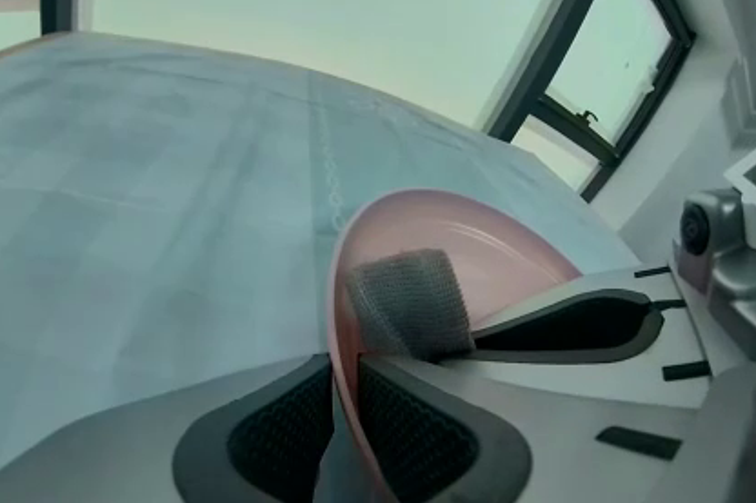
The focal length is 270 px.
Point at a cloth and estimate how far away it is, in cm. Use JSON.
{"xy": [409, 302], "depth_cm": 12.1}
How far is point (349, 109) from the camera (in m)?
0.423
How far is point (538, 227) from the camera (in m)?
0.334
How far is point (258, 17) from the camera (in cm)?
71.2
